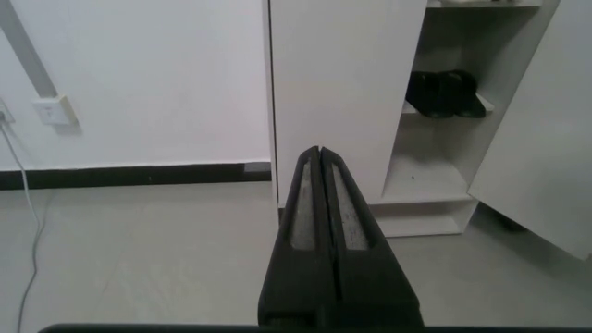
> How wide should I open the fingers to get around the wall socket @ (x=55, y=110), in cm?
8.0 cm
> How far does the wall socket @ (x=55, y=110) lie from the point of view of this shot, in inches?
29.7 in
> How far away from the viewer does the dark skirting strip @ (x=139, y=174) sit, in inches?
35.3 in
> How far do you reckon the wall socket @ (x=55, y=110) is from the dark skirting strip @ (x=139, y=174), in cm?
25.4 cm
